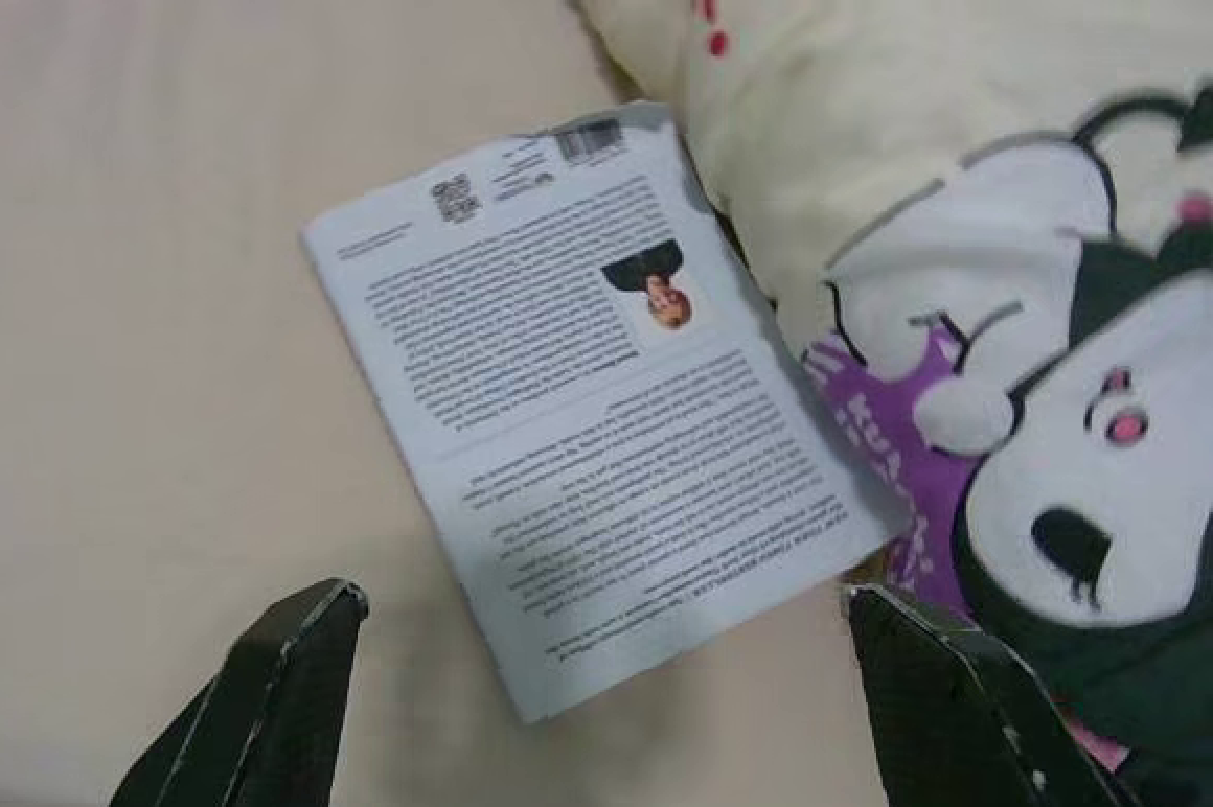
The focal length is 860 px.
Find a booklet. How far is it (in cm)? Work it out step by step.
Position in the image: (634, 471)
Endpoints: (496, 143), (718, 632)
Size in the image = √((718 - 496)² + (632 - 143)²) = 537 px
Physical size ≈ 19.7 cm
Distance = focal length · physical size / size in the image = 860 · 19.7 / 537 = 31.5 cm
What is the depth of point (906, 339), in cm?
23.2
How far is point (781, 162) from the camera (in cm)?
26.0
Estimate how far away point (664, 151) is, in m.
0.32
